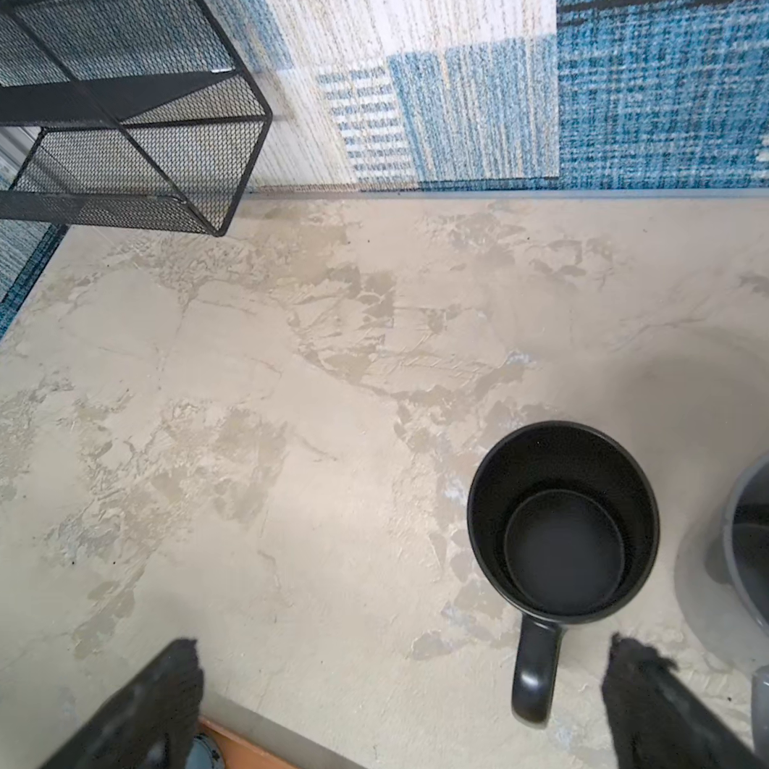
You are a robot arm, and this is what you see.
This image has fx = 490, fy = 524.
Question: If I flick the handle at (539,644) sideways toward whichever left-or-right border of the image is farthest, does it go left or right?
Answer: left

Question: Counting pixel rows from the top of the image, which of the handle or the black mug has the higher row index?
Answer: the handle

Question: Which way should the handle slide to reach the nearer side edge of the photo, left or right?
Answer: right

